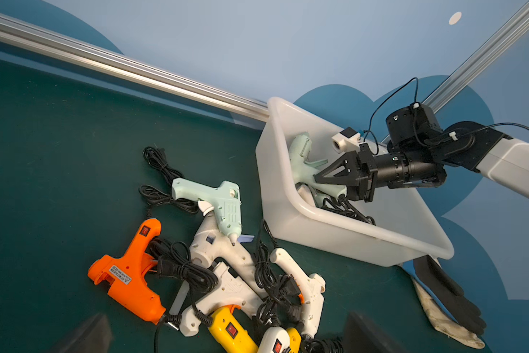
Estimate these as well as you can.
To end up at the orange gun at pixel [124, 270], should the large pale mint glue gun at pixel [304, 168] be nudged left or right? Left
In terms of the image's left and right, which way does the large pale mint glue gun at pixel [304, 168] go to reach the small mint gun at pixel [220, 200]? Left
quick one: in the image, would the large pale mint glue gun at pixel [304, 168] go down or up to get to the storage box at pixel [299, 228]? Down
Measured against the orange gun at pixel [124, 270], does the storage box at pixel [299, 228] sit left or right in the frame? Right
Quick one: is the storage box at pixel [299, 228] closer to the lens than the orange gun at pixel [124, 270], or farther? Farther
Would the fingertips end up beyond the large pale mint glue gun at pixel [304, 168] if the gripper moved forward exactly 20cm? No
